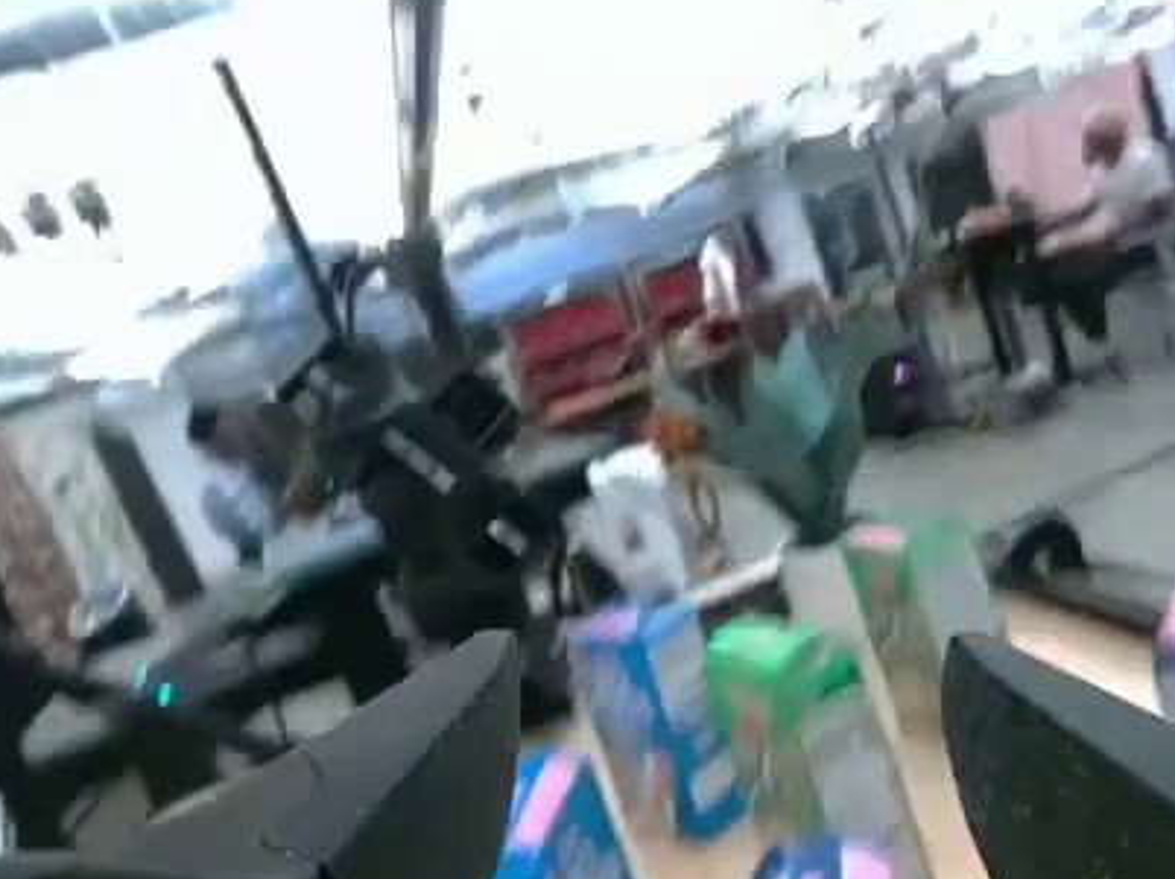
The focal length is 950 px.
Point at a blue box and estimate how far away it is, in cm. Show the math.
Pixel: (641, 643)
Edge pixels: (625, 608), (685, 837)
Size in pixels = √((685 − 625)² + (837 − 608)²) = 237 px
Physical size ≈ 13.0 cm
Depth = focal length × physical size / size in pixels = 950 × 13.0 / 237 = 52.1 cm
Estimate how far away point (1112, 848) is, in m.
0.077
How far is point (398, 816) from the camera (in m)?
0.074
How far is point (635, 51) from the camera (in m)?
4.773
